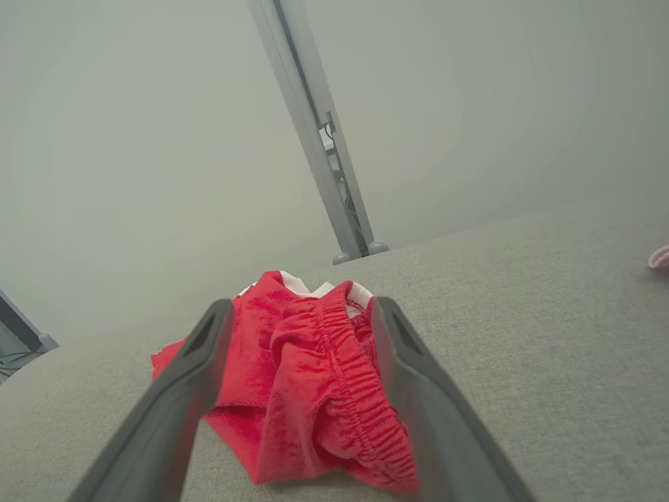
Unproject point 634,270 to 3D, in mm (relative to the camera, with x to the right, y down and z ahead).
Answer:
(207, 13, 255)

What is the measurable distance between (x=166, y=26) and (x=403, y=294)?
57.5 cm

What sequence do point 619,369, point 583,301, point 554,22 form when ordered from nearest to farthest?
1. point 619,369
2. point 583,301
3. point 554,22

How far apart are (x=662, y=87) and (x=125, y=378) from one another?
2.753ft

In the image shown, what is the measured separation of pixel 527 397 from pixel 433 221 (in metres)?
0.524

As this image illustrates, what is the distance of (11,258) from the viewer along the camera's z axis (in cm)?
79.7

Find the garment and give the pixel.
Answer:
[312, 390]

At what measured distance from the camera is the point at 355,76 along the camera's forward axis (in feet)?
1.861

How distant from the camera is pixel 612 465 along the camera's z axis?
158 mm

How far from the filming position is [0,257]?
0.797m

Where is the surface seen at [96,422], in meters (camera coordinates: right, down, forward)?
(-0.212, 0.154, 0.284)

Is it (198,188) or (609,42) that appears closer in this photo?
(609,42)

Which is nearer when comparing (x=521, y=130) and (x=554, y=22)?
(x=554, y=22)

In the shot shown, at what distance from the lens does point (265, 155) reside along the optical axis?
25.10 inches

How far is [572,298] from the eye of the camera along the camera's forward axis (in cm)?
24.7

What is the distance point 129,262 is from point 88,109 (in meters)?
0.350

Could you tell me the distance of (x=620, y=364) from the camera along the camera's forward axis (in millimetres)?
197

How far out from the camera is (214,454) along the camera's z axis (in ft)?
0.720
